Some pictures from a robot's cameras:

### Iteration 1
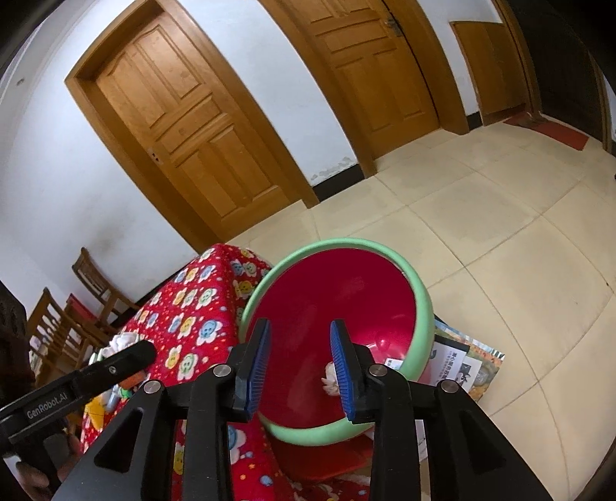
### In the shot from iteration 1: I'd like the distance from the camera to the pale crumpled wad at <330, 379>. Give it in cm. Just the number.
40


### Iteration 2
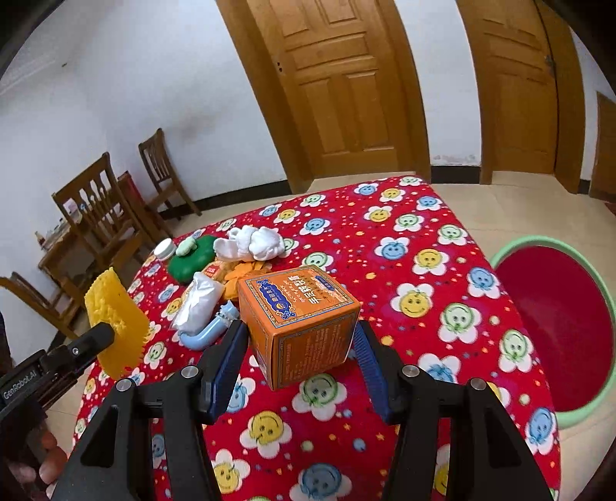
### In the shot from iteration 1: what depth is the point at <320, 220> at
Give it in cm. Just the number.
142

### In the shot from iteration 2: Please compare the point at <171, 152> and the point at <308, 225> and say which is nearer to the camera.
point at <308, 225>

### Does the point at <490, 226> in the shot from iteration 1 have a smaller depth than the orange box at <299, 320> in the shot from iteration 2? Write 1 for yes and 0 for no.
0

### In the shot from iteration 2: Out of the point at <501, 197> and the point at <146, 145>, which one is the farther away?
point at <146, 145>

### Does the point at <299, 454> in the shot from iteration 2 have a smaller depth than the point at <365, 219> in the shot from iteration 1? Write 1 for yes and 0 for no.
1

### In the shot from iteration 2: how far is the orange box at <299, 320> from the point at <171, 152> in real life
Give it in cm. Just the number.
219

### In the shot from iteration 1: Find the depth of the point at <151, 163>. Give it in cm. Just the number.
138

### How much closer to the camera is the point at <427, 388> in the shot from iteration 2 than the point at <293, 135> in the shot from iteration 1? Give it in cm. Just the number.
121

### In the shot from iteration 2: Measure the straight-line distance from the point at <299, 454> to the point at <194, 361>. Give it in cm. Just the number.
14

